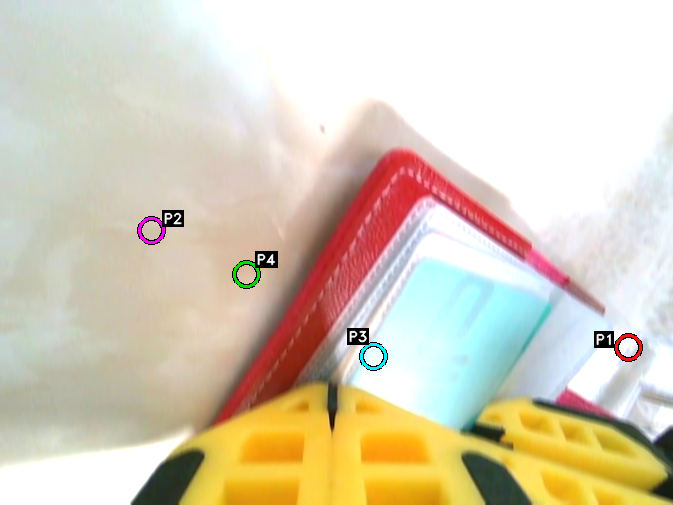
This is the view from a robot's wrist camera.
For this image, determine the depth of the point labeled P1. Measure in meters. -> about 0.260 m
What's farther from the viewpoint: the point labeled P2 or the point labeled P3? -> the point labeled P3
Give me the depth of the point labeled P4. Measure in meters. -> about 0.078 m
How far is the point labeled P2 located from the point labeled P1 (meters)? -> about 0.299 m
